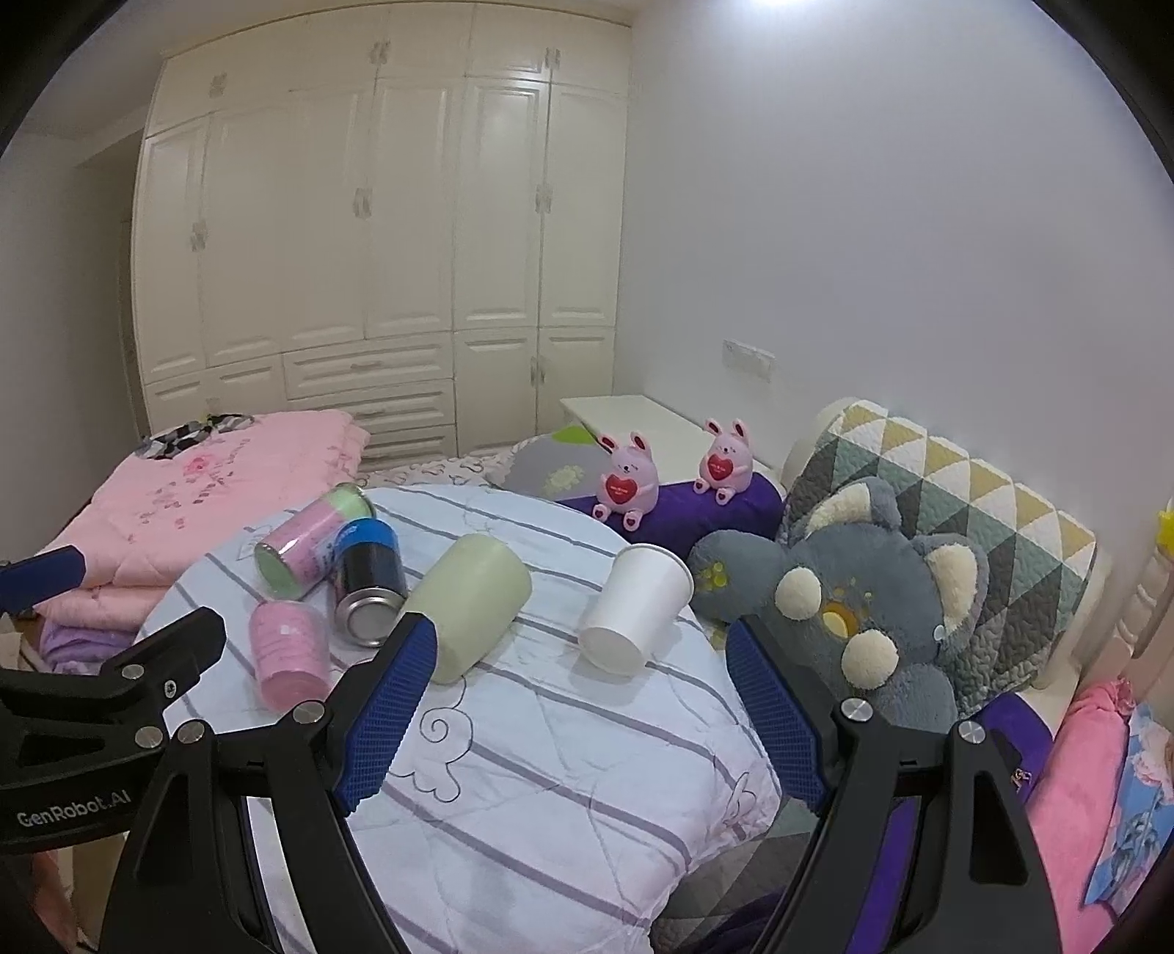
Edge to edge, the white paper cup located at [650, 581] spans 5.5 cm.
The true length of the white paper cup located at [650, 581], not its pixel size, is 10.4 cm.
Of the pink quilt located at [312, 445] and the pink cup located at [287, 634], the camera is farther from the pink quilt.
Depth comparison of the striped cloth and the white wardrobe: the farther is the white wardrobe.
